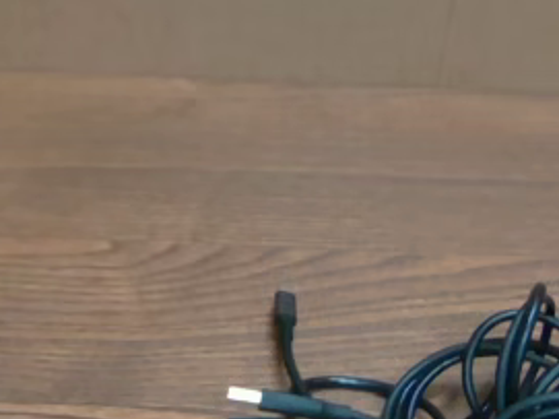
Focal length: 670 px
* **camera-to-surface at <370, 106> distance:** 578 millimetres
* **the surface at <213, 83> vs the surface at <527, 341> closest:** The surface at <527, 341>
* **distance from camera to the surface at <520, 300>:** 376 millimetres
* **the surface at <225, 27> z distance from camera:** 587 millimetres
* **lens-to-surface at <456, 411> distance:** 310 millimetres
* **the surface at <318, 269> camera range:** 389 millimetres
